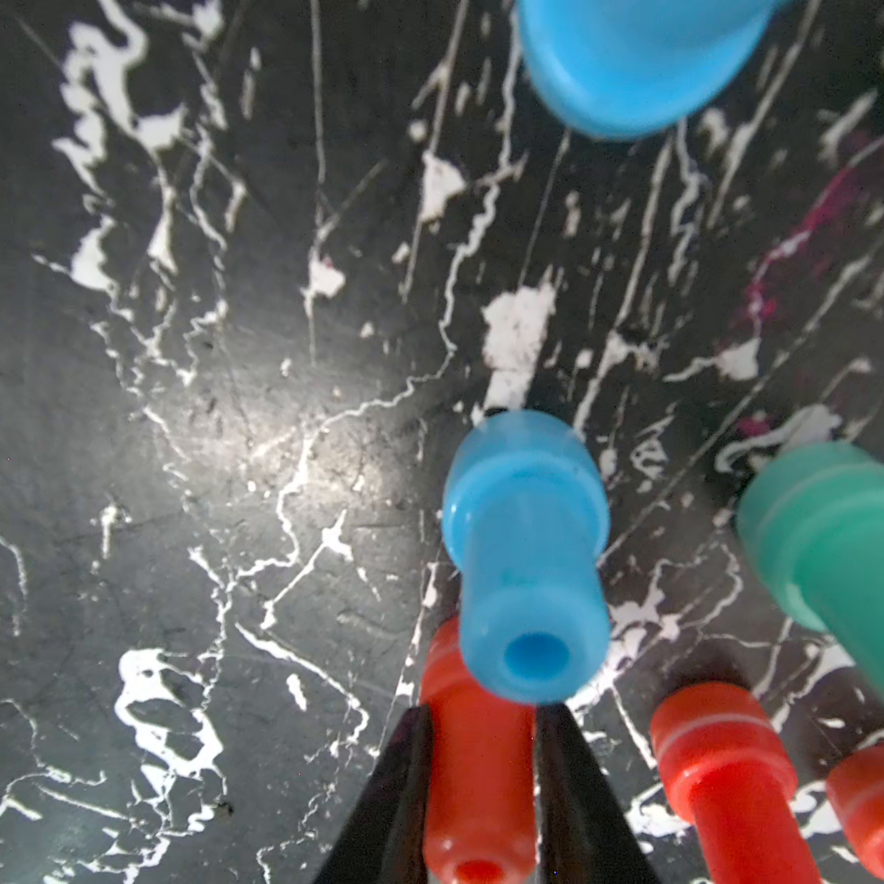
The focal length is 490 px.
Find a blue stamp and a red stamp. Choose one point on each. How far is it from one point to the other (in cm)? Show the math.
Blue stamp: pixel (527, 550), depth: about 6.0 cm
Red stamp: pixel (475, 789), depth: about 7.7 cm
Difference across the image: about 3.9 cm
Depth difference = 7.7 - 6.0 = 1.7 cm
Distance = sqrt(difference across the image^2 + depth difference^2) = sqrt(3.9^2 + 1.7^2) = 4.3 cm
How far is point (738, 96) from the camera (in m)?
0.065
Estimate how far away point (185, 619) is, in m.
0.107
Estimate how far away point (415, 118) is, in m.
0.067
